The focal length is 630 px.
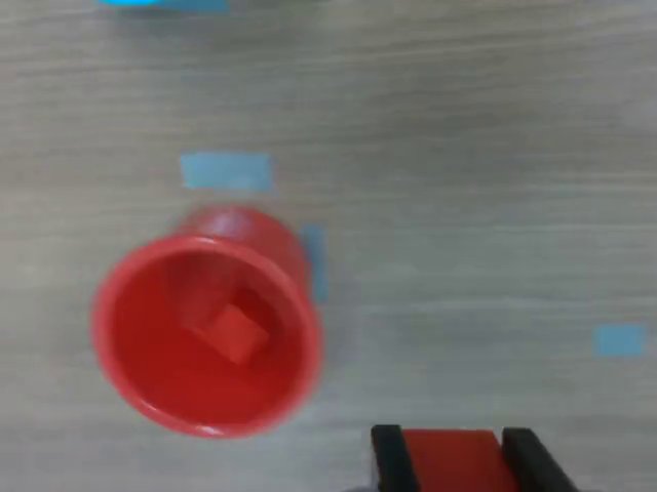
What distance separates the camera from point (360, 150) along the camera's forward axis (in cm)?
30.5

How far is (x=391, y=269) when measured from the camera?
326mm

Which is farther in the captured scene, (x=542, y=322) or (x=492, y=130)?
(x=542, y=322)

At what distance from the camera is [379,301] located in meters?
0.33

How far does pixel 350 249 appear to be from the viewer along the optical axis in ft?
1.06

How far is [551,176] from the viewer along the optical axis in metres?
0.31

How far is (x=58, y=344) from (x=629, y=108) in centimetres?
31.7

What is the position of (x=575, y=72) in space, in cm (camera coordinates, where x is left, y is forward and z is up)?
(-11.3, 28.9, 8.0)

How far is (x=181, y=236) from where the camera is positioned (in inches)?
9.79

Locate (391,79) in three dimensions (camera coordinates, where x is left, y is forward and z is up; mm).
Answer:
(-30, 293, 79)

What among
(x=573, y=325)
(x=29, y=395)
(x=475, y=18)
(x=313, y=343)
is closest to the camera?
(x=313, y=343)

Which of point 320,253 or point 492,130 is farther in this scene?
point 320,253

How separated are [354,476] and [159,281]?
6.60 inches

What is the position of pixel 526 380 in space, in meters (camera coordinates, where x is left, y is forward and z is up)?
(-0.109, 0.346, -0.073)

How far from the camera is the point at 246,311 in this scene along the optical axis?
0.31 metres

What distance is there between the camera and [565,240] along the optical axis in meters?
0.32

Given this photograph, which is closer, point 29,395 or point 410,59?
point 410,59

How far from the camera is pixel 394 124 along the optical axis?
11.82 inches

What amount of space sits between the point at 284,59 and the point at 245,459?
22.9cm

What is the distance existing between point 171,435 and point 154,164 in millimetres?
161

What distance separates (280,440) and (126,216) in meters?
0.15

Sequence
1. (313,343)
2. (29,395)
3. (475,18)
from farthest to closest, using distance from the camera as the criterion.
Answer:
(29,395), (475,18), (313,343)

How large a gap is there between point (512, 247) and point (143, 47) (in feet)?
0.67
